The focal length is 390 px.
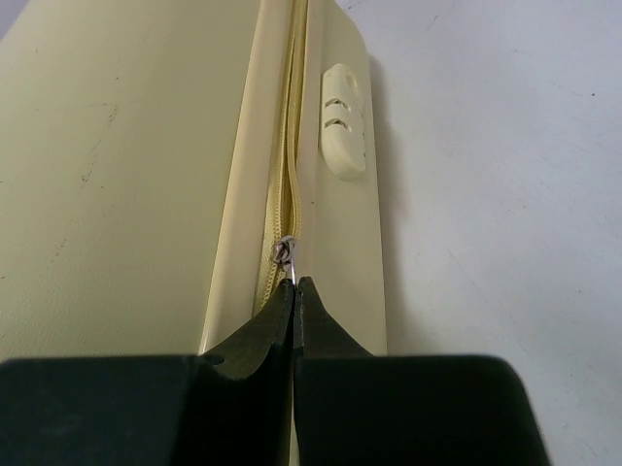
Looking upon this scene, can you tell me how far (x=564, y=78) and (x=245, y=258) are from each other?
0.217m

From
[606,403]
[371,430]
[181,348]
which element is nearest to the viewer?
[371,430]

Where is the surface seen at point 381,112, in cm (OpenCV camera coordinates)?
(6.1, -11.0, 34.0)

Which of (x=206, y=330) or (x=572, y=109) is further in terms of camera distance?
(x=572, y=109)

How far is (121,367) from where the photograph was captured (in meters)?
0.033

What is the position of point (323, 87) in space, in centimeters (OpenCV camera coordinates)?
(0.5, -7.8, 20.3)

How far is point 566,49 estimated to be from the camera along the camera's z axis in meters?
0.230

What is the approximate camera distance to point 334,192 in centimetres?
18.9

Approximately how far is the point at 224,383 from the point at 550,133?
23.9 cm

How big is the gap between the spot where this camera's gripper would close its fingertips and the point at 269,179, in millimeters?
45

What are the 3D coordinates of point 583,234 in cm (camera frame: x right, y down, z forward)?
(13.1, -0.1, 18.4)

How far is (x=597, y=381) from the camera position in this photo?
15.9cm

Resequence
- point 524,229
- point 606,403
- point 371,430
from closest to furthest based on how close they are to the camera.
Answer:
point 371,430 < point 606,403 < point 524,229

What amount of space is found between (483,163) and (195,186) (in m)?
0.185

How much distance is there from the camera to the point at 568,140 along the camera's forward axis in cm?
20.7

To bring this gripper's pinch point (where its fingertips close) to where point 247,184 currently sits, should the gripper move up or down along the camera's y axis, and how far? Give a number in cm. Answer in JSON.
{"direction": "up", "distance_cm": 3.9}

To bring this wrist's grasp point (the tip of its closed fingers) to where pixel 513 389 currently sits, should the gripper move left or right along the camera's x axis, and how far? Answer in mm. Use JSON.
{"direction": "right", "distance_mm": 22}

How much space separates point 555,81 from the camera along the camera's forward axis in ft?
0.742

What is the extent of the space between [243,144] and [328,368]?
0.130 m

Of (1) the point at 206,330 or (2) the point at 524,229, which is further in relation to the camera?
(2) the point at 524,229

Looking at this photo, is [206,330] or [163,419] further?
[206,330]

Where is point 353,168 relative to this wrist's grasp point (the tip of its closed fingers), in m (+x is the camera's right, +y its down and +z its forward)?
(0.026, -0.053, 0.047)

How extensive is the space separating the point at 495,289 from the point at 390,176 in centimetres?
12.7

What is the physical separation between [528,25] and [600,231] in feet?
0.531

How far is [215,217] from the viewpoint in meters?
0.135

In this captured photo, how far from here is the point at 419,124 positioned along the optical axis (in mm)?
299

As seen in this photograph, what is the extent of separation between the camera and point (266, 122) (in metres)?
0.164
